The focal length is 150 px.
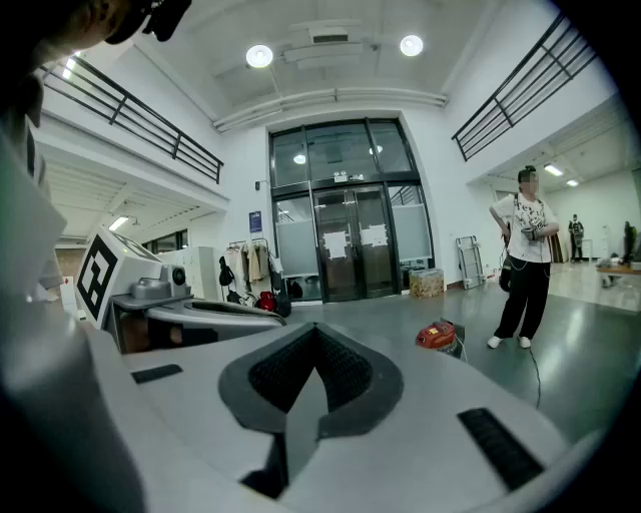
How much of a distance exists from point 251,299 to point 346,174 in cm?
333.6

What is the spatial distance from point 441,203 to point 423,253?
1200mm

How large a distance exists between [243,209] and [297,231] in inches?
52.57

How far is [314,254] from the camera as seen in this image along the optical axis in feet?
10.981

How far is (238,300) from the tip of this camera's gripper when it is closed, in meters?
3.290

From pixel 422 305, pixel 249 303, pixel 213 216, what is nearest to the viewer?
pixel 422 305

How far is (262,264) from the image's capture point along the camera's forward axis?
267.9 centimetres

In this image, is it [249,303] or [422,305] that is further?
[249,303]

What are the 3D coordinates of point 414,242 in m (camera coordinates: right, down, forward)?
(2.210, -0.188, 3.097)

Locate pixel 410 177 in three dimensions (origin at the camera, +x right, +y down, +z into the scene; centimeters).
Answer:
(219.4, -172.6, 303.5)

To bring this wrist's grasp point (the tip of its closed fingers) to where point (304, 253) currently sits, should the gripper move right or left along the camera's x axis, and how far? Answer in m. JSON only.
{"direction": "left", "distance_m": 0.258}

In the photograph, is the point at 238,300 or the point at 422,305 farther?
the point at 238,300

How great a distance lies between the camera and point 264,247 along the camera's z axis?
2843 millimetres

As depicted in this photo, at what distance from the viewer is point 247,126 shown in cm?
320.5

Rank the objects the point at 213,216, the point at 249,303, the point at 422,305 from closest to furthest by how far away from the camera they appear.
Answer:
the point at 422,305
the point at 249,303
the point at 213,216

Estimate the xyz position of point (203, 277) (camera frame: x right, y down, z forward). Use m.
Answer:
(-2.506, 0.574, 2.894)

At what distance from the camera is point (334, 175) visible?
332.7 centimetres

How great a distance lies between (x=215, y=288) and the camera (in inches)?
127.12

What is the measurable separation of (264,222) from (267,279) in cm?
119.5

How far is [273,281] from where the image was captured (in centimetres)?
274.0

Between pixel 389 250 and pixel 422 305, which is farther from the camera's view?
pixel 389 250

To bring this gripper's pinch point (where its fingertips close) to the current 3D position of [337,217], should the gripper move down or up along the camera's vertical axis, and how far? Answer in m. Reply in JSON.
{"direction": "up", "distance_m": 0.786}

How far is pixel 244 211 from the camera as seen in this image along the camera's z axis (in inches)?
124.96

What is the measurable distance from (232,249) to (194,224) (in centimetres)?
166.8

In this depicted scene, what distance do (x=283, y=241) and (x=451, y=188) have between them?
4109 millimetres

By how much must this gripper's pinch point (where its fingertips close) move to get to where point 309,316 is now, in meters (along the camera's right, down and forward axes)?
(-0.118, 1.138, 2.546)

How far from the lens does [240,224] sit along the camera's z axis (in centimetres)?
317.9
